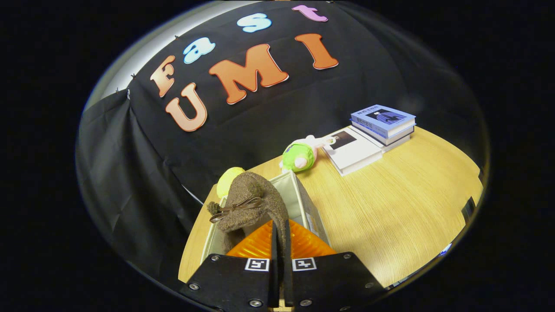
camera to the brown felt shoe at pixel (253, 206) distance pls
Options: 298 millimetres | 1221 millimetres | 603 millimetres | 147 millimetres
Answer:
147 millimetres
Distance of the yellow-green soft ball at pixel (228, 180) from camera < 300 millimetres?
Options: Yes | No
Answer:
No
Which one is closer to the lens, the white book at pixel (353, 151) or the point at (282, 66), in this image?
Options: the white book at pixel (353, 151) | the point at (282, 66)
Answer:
the white book at pixel (353, 151)
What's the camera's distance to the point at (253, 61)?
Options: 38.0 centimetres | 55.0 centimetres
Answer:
55.0 centimetres
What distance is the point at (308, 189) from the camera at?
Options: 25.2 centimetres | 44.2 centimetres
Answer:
44.2 centimetres
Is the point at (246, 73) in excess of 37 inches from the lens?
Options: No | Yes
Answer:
No
